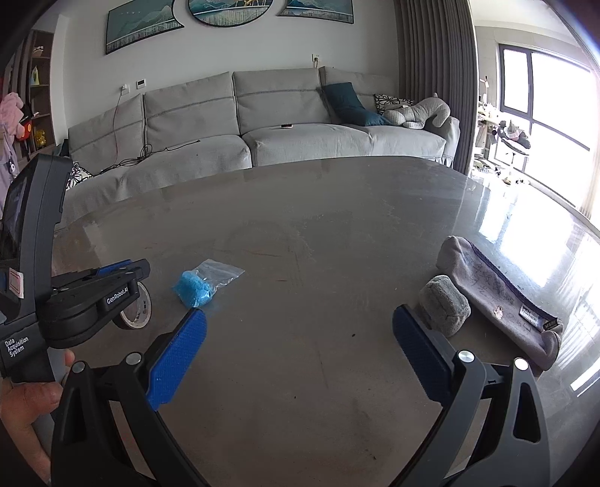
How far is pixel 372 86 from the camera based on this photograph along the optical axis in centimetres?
174.0

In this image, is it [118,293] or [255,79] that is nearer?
[118,293]

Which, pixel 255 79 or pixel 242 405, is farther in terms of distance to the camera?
pixel 255 79

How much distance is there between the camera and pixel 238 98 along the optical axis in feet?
4.88

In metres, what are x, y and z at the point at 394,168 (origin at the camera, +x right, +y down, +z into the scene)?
(0.260, -0.212, 0.567)

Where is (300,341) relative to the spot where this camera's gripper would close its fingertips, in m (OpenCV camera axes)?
(0.000, 0.045, 0.057)

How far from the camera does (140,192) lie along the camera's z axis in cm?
100.0

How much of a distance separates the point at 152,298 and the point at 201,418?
0.517ft

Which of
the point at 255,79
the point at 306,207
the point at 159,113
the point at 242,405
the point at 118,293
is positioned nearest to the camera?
the point at 118,293

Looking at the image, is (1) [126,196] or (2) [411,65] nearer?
(1) [126,196]

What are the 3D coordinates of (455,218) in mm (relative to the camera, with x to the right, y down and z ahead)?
(281, -50, 344)

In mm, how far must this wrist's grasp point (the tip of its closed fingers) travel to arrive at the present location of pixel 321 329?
77

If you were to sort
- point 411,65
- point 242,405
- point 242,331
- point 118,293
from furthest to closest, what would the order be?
point 411,65
point 242,331
point 242,405
point 118,293

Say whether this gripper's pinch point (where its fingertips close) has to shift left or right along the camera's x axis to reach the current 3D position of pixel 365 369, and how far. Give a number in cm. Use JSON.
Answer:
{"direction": "right", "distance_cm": 5.1}

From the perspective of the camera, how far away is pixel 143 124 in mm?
1291

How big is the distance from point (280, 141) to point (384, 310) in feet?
3.79

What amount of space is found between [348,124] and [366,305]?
1668mm

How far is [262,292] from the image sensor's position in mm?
234

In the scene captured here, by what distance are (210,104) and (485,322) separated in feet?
6.26

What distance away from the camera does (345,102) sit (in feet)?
5.14

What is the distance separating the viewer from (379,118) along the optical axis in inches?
57.31

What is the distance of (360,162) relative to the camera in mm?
619

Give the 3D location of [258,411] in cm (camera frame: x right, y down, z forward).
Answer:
(-3.0, 12.1, 13.4)

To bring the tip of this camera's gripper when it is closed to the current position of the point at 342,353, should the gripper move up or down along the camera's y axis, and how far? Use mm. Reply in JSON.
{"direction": "down", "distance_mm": 52}

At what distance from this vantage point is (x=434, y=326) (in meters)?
0.18

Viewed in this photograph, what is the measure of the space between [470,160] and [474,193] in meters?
1.72

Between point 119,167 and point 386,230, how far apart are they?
1606 mm
